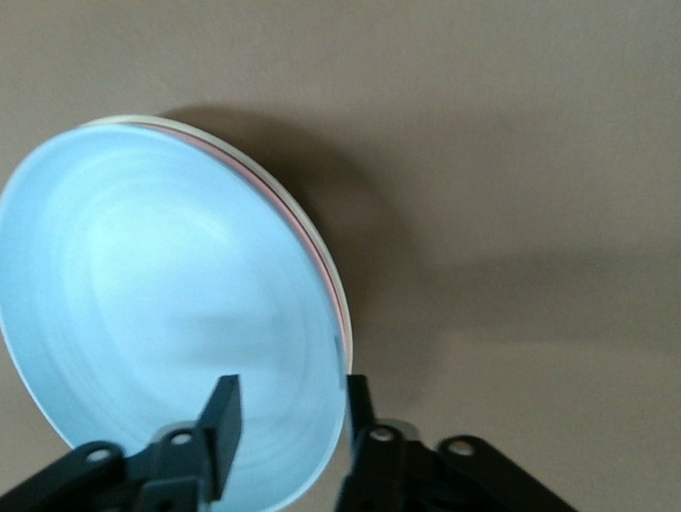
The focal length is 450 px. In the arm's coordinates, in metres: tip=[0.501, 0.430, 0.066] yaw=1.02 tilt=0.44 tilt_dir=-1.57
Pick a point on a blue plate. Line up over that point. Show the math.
Blue plate: at (158, 268)
Going straight down, the gripper lands at: (323, 352)
Offset right in the image ~ -0.081 m
Offset up in the image ~ 0.028 m
Image right, in the arm's axes = (cos(yaw), sin(yaw)) = (cos(1.02), sin(1.02)) = (0.523, 0.852)
Image up, in the arm's axes = (-sin(yaw), cos(yaw)) = (-0.852, 0.523)
Move = offset right * image right + offset up * image up = -0.081 * (0.523, 0.852) + 0.028 * (-0.852, 0.523) = (-0.066, -0.054) m
New position = tip + move = (0.501, 0.430) + (-0.066, -0.054) = (0.435, 0.376) m
Distance to move = sqrt((-0.066)**2 + (-0.054)**2) = 0.085 m
Lined up before the move (within 0.02 m)? 0.085 >= 0.02, so no
